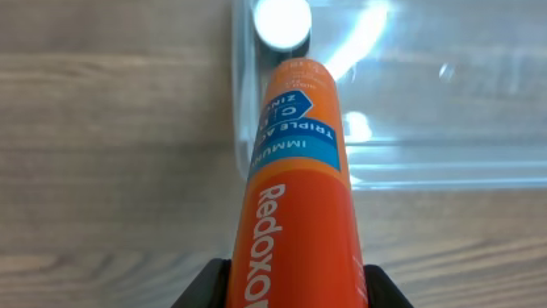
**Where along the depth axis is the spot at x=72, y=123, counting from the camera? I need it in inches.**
13.2

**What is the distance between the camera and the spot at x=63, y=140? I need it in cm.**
33.8

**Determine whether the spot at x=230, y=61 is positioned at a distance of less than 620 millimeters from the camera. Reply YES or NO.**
YES

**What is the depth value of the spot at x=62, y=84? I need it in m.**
0.330

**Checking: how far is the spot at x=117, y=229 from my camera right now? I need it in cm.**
35.3

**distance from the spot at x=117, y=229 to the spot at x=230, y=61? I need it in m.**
0.163

